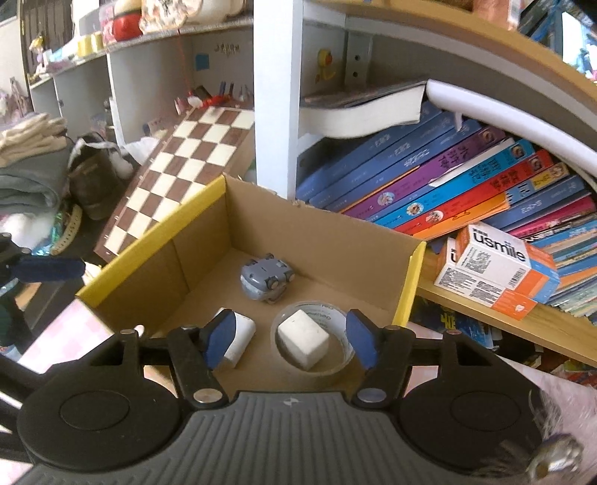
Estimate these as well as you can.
What's the camera depth reading for the block at (304, 338) in mm?
Relative to the camera, the block at (304, 338) sits at a depth of 237 mm.
What's the camera depth reading for the spot at (156, 334) in mm?
Relative to the camera, the spot at (156, 334) sits at a depth of 289 mm.
What's the camera depth reading for the spot at (167, 99) in mm?
Relative to the camera, the spot at (167, 99) sits at a depth of 538 mm.
What's the camera depth reading for the spot at (203, 118) in mm?
Relative to the camera, the spot at (203, 118) sits at a depth of 358 mm.
What's the camera depth reading for the spot at (110, 156) in mm?
Relative to the camera, the spot at (110, 156) sits at a depth of 355 mm.
What's the camera depth reading for the spot at (353, 174) in mm?
Relative to the camera, the spot at (353, 174) sits at a depth of 337 mm.
Compute the depth of the spot at (187, 170) in camera coordinates. Measure in mm.
In this image, the depth of the spot at (187, 170) is roughly 327 mm.
What's the range from the camera to the spot at (132, 413) in mm?
The distance between the lens and the spot at (132, 413) is 42 mm.
